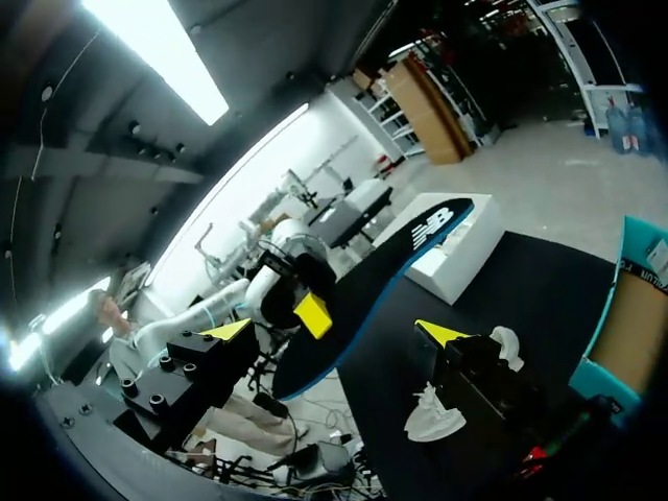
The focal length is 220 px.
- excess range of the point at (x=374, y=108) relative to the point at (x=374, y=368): 11.2 feet
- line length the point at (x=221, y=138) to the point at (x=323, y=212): 10.5 feet
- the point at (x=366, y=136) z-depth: 14.9 feet
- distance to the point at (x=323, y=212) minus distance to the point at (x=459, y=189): 1.9 feet
